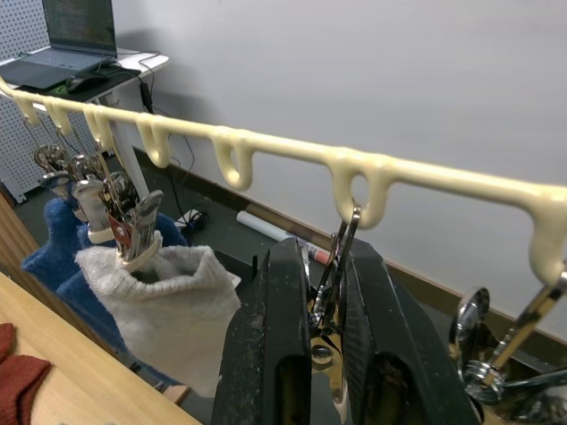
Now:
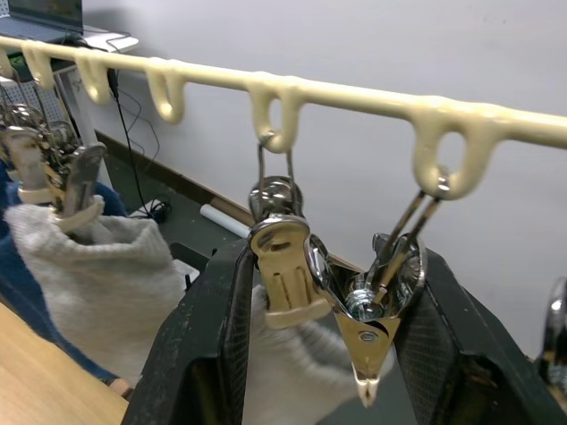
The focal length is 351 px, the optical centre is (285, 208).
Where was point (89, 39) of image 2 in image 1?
[123, 62]
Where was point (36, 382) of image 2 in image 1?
[106, 399]
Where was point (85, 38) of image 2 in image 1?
[119, 61]
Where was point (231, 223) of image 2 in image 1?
[267, 228]
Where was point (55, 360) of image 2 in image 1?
[121, 377]
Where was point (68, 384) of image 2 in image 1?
[135, 400]
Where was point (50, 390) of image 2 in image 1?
[119, 406]
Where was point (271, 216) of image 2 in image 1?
moved
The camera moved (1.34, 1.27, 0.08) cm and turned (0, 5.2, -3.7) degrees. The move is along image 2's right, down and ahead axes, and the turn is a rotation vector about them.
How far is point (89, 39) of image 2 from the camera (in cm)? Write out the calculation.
Match in image 1: (123, 62)
Lens distortion: small
With the camera's turn undone = (123, 62) rotated by (0, -5.2, 3.7) degrees = (93, 43)
Disparity in x = 93 - 89 = 4 px, too small to triangulate
Estimated depth ~ 97.6 cm
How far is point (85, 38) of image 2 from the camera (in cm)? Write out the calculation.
Match in image 1: (119, 61)
Lens distortion: small
With the camera's turn undone = (119, 61) rotated by (0, -5.2, 3.7) degrees = (89, 42)
Disparity in x = 89 - 85 = 4 px, too small to triangulate
Estimated depth ~ 98.0 cm
